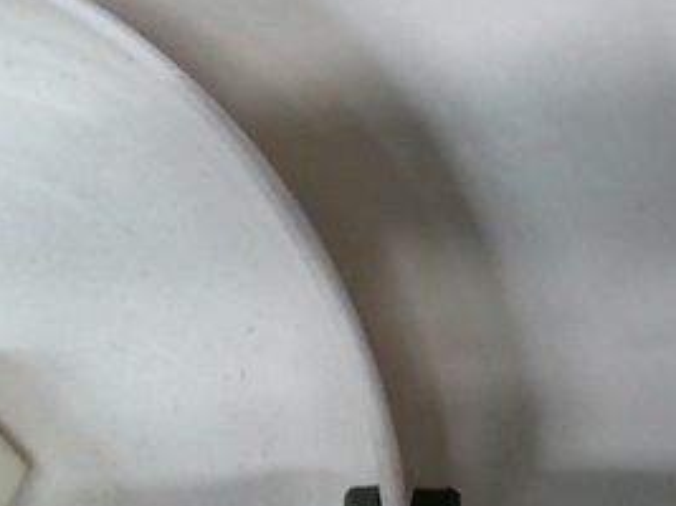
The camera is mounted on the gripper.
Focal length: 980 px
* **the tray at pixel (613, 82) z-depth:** 14 centimeters
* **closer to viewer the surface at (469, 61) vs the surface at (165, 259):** the surface at (469, 61)
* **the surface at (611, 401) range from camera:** 15 centimeters
